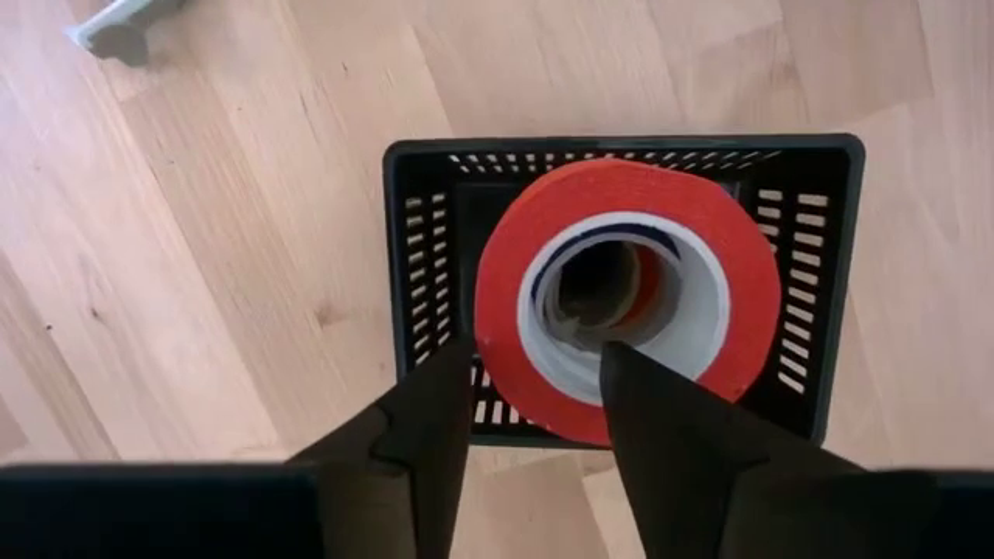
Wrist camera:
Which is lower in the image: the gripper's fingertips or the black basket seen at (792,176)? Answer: the gripper's fingertips
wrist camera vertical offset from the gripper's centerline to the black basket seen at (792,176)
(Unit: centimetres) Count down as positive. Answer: -2.8
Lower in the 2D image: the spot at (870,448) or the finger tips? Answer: the spot at (870,448)
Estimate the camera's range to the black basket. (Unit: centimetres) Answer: 17.5
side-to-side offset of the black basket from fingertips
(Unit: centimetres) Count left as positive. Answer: -9.3
